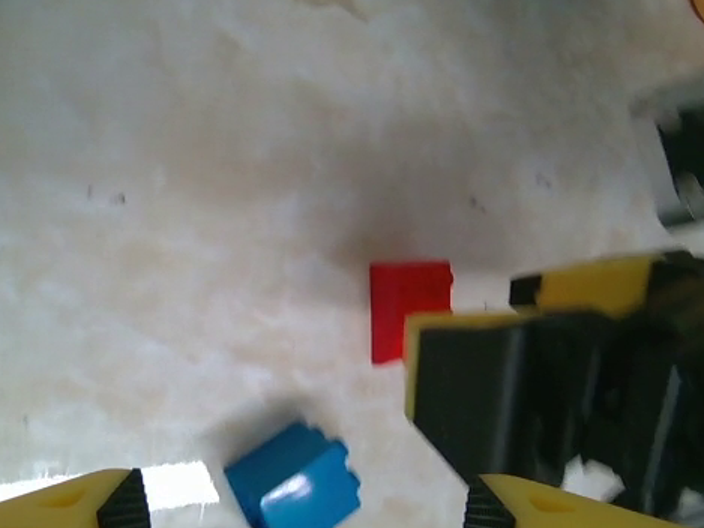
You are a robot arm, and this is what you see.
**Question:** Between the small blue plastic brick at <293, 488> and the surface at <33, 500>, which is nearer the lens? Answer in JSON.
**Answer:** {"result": "surface at <33, 500>"}

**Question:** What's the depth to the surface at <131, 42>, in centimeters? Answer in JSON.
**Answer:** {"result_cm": 20.2}

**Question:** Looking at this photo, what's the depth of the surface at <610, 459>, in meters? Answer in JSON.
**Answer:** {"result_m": 0.165}

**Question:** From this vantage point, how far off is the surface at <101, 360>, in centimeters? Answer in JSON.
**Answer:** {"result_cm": 20.2}

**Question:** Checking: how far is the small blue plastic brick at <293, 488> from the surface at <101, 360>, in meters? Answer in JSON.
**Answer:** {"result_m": 0.084}

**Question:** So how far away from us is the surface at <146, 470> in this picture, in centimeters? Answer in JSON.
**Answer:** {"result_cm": 21.4}

